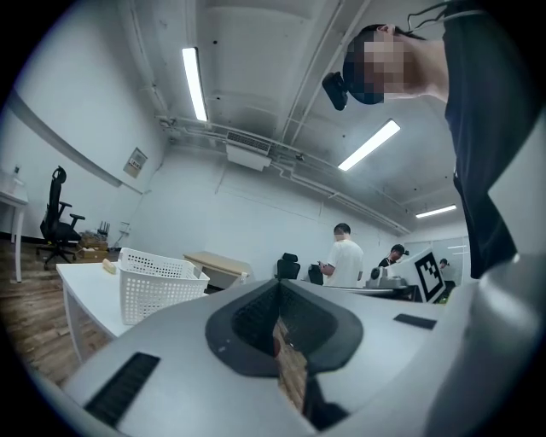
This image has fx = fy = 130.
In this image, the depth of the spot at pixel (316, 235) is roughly 3.1 m.
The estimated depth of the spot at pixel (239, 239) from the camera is 2.7 m.
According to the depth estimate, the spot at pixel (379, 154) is 2.3 m from the camera.
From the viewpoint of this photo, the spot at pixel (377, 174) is 2.8 m away.
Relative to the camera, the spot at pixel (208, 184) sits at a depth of 2.8 m.
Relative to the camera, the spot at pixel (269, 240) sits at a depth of 2.9 m.
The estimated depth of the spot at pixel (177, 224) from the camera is 2.5 m.
